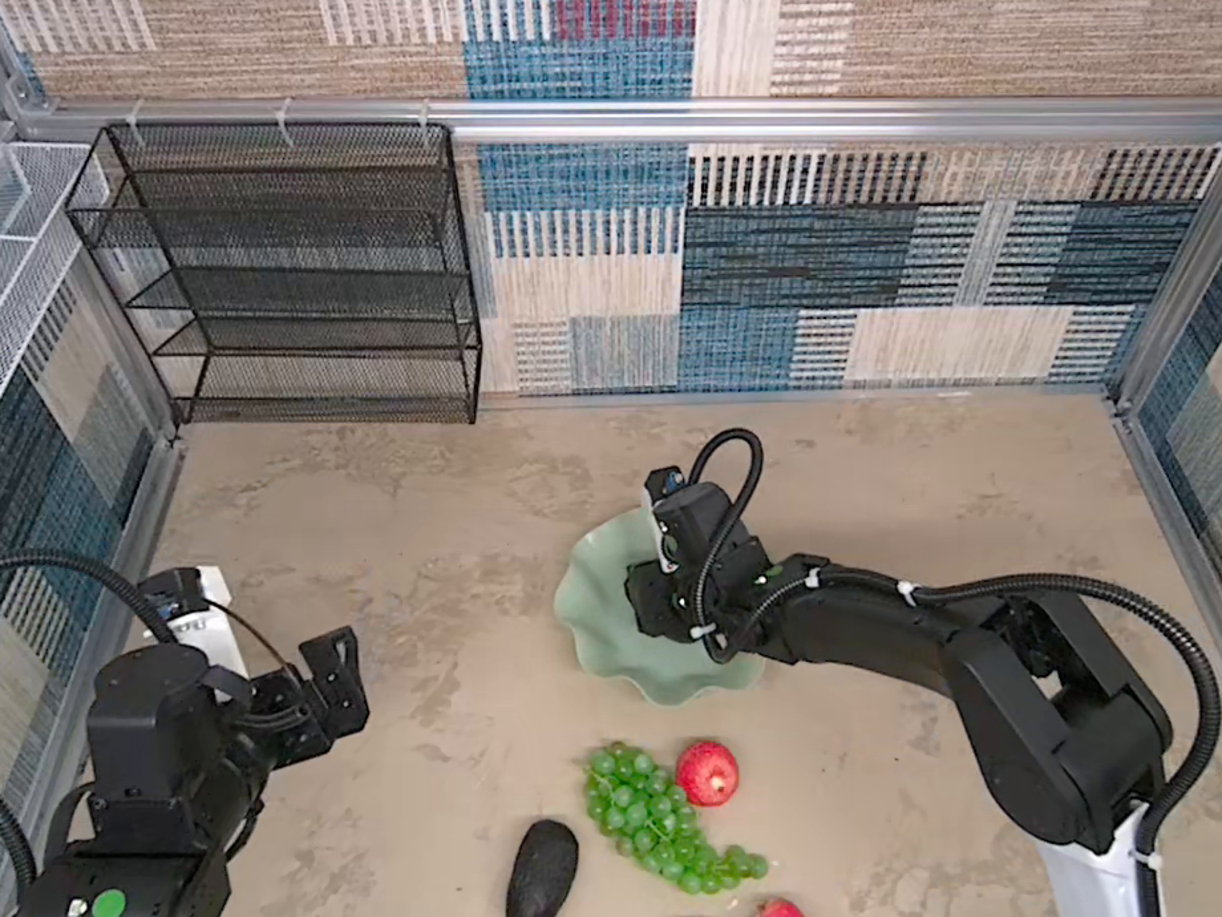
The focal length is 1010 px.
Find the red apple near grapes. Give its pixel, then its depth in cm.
(708, 772), 88.0 cm
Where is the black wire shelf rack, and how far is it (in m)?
(268, 273), 1.122 m
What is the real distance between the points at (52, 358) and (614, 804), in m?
0.725
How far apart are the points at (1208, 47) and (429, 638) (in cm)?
93.7
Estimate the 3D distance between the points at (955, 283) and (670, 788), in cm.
67.4
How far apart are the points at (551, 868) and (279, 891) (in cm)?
24.3
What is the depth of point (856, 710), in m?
0.974
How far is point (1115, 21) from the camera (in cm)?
91.8
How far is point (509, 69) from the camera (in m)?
0.946
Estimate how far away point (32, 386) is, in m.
1.000
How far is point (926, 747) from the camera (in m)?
0.946
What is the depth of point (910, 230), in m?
1.107
